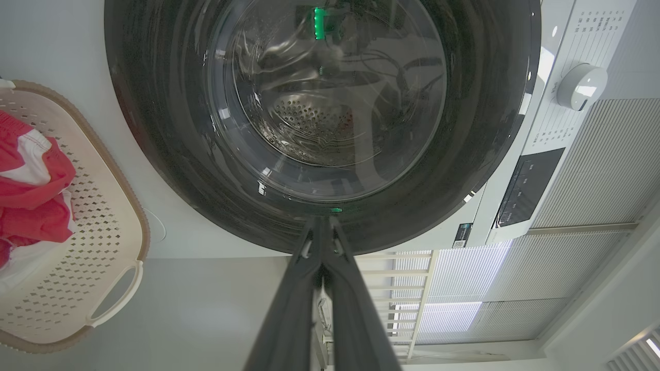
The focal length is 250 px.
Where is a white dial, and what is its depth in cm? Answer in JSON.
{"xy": [583, 84], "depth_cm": 31.8}
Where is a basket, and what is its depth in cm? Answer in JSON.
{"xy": [49, 305], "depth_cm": 32.5}
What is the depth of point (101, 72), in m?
0.35
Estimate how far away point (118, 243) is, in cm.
42.5
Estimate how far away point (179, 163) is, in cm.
38.0
